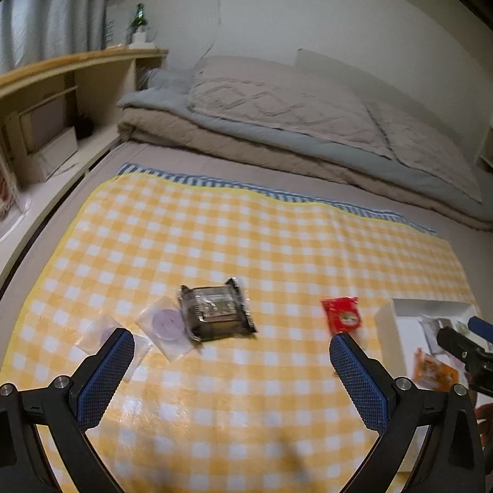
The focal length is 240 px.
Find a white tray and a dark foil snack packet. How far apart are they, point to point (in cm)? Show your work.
White tray: at (386, 325), depth ~ 30.3 cm
Dark foil snack packet: at (215, 312), depth ~ 28.9 cm
Offset across the image ~ 25.8 cm
Depth offset = 30.3 - 28.9 = 1.4 cm
Straight-line distance = sqrt(offset across the image**2 + depth offset**2) = sqrt(25.8**2 + 1.4**2) = 25.8 cm
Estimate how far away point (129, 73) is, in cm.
56.5
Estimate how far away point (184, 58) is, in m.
0.78
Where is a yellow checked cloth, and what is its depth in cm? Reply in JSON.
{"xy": [268, 242], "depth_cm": 42.5}
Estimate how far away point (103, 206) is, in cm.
38.7
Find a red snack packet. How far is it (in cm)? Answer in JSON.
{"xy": [342, 314], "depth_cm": 32.8}
